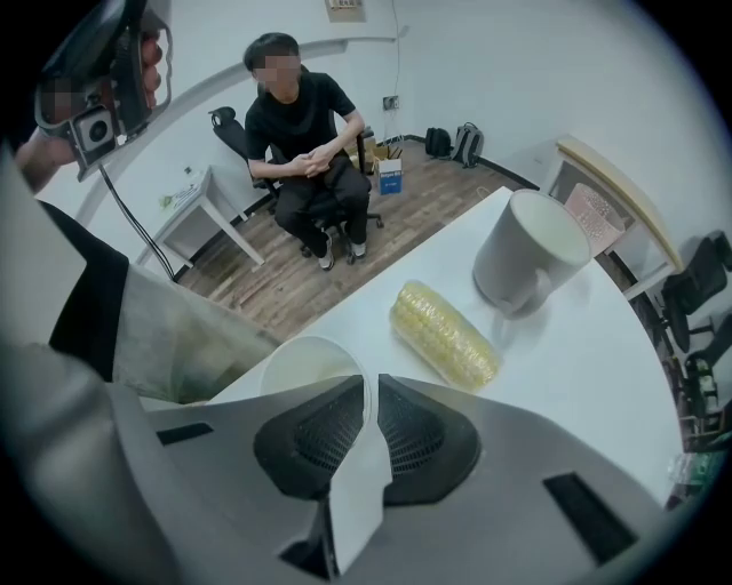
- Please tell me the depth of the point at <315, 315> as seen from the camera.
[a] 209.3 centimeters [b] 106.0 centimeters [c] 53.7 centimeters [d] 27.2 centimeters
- b
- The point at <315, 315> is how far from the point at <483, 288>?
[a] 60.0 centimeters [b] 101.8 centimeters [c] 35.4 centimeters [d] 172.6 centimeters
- b
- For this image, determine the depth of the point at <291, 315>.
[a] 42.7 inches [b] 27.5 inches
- a
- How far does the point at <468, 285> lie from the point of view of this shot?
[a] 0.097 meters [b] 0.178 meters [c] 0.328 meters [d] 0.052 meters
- b
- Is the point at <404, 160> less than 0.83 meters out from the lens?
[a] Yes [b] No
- b
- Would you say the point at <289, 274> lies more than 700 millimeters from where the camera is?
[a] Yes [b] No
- a
